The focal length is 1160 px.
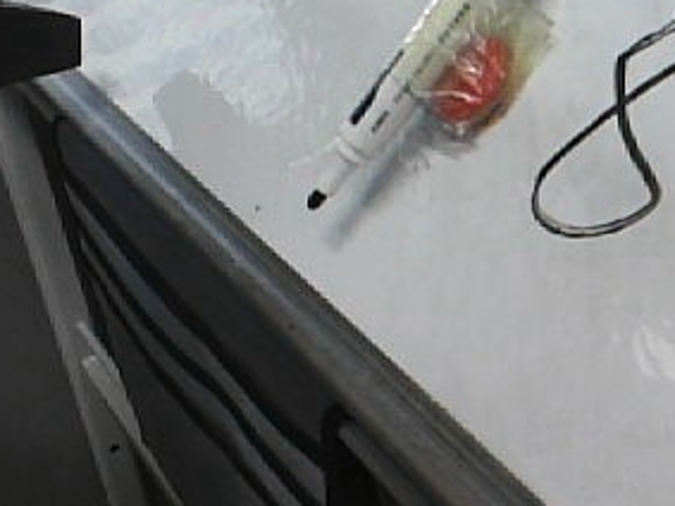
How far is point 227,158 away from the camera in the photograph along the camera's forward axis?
0.452 metres

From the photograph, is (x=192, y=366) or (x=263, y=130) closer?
(x=263, y=130)

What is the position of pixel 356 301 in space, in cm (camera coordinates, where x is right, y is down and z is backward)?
(0.6, 1.5, -36.7)

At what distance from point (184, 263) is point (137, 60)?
0.377 ft

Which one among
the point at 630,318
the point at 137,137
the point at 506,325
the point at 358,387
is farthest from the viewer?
the point at 137,137

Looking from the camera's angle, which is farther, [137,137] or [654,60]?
[137,137]

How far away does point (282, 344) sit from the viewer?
38.7 centimetres

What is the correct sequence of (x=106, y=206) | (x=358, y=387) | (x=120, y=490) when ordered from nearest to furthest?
(x=358, y=387) < (x=106, y=206) < (x=120, y=490)

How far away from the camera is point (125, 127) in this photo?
0.522 metres

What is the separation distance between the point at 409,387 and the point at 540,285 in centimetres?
5.2

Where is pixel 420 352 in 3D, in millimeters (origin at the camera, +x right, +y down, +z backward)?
(24, 29, -337)

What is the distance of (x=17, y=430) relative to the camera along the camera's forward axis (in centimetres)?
123.8

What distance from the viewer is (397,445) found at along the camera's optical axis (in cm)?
32.6

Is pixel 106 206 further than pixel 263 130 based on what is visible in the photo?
Yes

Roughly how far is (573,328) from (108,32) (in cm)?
33.8

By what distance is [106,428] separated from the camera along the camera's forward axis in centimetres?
127.0

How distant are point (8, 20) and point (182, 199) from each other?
9.9 cm

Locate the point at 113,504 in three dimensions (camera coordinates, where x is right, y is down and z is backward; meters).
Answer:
(-0.247, 0.281, -1.335)

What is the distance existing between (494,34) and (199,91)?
0.167 meters

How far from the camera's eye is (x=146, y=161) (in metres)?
0.497

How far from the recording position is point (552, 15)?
0.338 m

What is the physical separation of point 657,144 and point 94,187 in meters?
0.333

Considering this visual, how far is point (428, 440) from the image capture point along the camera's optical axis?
31.9 centimetres
